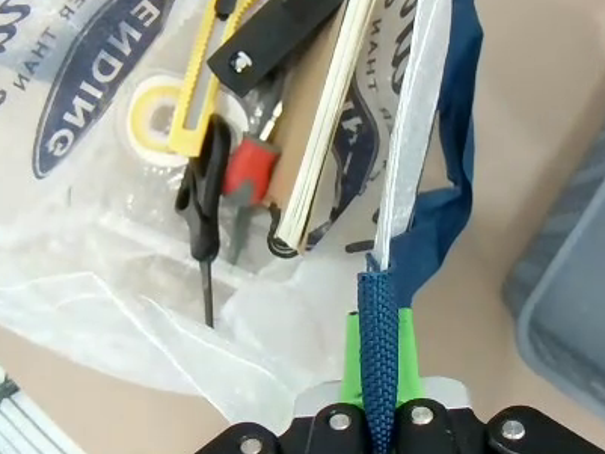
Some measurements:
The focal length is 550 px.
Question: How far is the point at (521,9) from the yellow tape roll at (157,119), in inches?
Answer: About 10.4 inches, straight-line.

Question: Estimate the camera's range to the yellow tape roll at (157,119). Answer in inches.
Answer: Maybe 15.0 inches.

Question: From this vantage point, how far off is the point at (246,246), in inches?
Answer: Maybe 15.1 inches.

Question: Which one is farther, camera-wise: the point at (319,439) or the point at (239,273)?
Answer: That's the point at (239,273).

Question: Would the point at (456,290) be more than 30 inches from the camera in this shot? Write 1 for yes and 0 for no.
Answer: 0

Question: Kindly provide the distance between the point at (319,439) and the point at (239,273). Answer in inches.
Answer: roughly 11.3 inches

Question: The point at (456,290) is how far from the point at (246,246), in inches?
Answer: Roughly 5.9 inches in a straight line.

